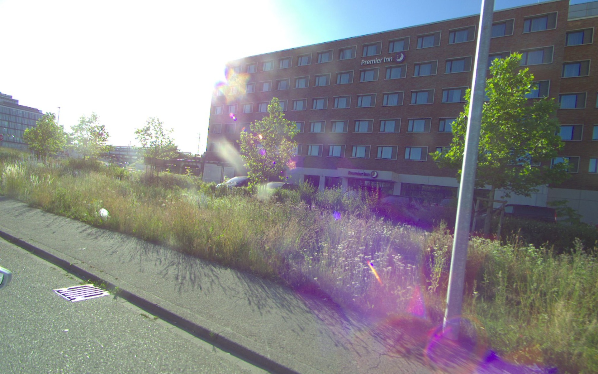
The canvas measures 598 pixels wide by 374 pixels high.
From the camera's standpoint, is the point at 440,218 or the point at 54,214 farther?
the point at 440,218

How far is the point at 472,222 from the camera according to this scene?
358 cm

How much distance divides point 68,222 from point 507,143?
13.6m

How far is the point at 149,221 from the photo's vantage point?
709 centimetres

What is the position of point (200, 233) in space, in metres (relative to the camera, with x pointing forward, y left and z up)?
(7.14, 2.31, -0.84)

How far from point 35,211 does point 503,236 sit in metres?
15.0

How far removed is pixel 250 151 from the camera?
47.3 feet

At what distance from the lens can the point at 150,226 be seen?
22.8ft

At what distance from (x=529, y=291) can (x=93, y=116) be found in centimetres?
3157

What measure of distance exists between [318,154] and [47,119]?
30.2 meters

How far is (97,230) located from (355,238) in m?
6.08

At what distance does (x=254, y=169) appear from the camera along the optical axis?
1581 centimetres

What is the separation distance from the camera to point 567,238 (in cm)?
998

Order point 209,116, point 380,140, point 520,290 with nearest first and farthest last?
point 520,290 → point 380,140 → point 209,116

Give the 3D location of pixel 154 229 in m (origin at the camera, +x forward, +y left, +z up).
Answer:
(6.75, 3.19, -0.73)

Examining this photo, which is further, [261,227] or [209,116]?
[209,116]

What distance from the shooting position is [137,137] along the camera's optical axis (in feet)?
68.4

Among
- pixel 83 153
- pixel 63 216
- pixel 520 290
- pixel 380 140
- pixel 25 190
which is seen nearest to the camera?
pixel 520 290

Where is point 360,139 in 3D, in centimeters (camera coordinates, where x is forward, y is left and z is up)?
(3749, -737, 660)

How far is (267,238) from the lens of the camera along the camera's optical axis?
6474mm

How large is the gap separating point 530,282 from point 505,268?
43 centimetres

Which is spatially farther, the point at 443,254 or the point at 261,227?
the point at 261,227

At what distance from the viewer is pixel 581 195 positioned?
29.4 m
